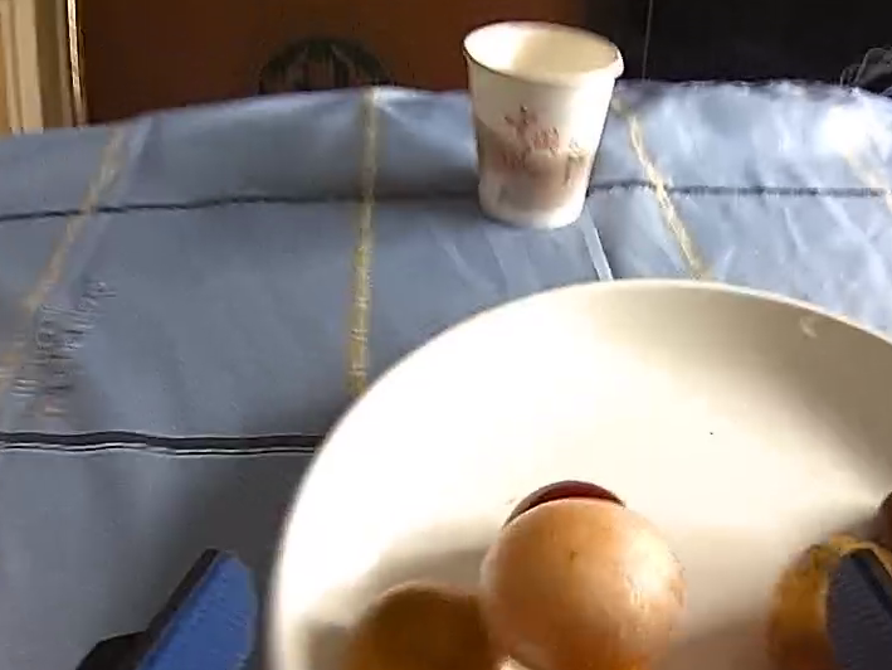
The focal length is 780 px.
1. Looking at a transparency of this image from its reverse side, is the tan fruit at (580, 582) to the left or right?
left
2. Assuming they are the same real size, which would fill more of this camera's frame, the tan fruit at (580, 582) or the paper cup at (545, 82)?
the tan fruit
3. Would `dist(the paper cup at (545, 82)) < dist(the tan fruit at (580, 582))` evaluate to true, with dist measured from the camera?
no
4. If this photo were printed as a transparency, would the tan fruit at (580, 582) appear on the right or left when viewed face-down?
left
